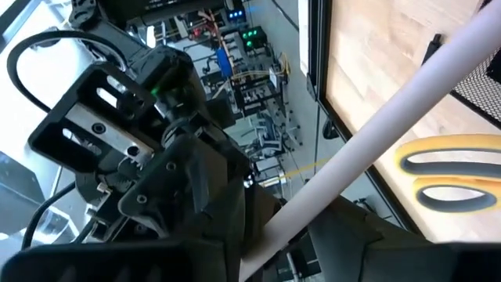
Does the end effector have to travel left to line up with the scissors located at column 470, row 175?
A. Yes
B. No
B. No
